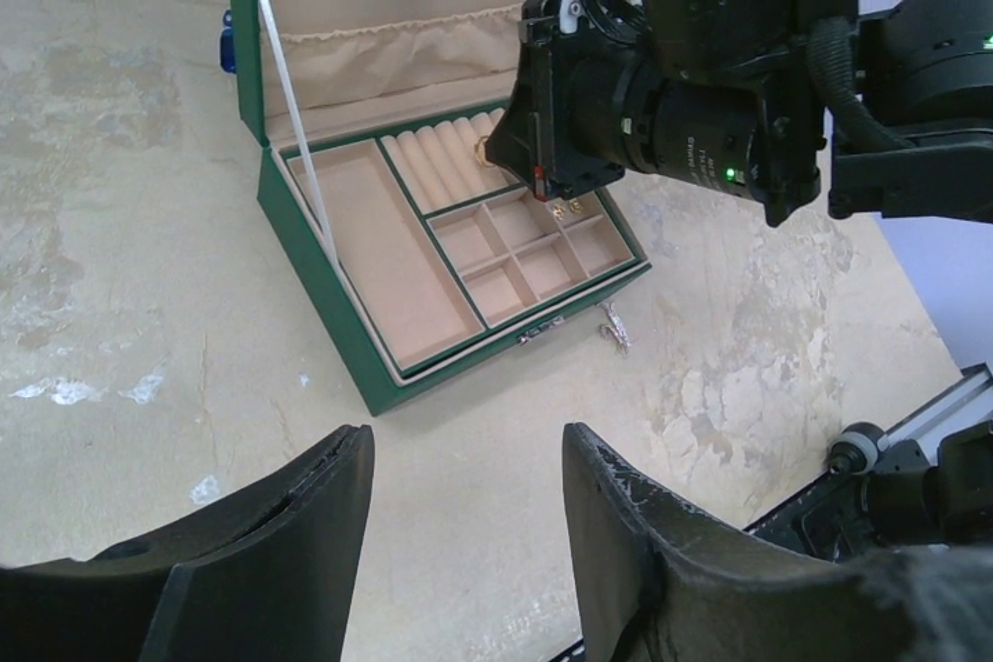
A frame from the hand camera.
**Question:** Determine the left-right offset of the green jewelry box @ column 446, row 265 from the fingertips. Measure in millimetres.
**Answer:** left: 24 millimetres

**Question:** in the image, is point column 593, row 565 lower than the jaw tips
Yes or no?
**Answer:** yes

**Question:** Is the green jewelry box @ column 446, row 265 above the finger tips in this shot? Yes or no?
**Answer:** yes

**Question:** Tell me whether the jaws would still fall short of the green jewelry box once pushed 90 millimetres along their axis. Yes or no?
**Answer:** yes

